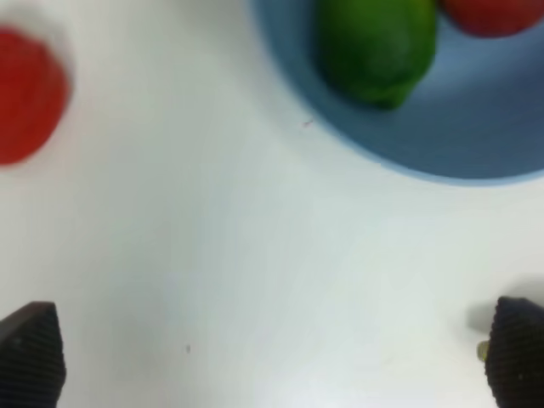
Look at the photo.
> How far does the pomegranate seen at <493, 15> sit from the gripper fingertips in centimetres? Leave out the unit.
23.4
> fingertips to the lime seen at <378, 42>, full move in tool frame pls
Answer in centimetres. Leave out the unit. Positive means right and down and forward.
5.5, -4.8, 17.2
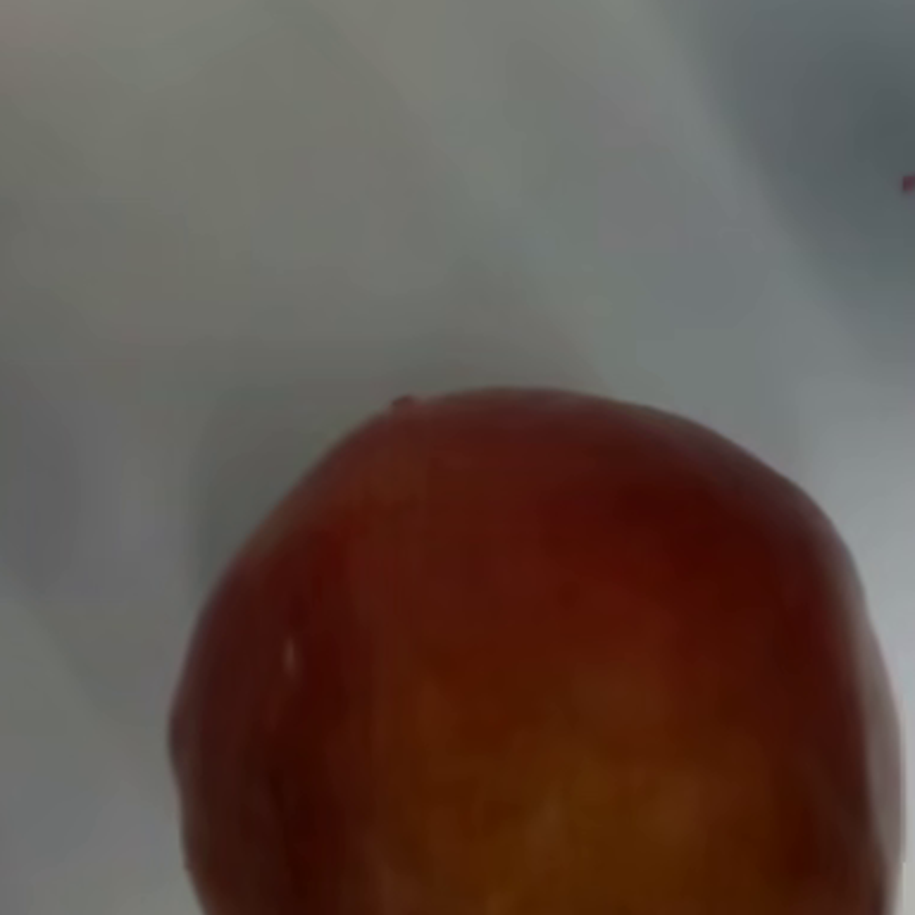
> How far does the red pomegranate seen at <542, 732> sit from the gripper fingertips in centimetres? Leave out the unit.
2.1
